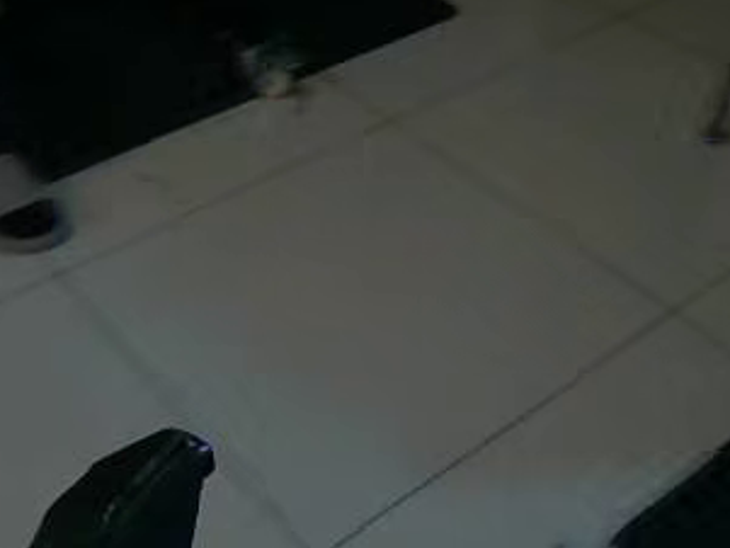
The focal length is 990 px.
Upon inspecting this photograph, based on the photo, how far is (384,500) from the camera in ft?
3.491

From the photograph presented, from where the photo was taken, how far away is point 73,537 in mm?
82

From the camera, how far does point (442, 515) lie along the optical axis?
3.429 feet

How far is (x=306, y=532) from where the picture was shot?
41.04 inches

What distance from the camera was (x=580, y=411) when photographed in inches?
44.41

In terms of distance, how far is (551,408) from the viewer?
3.720 ft
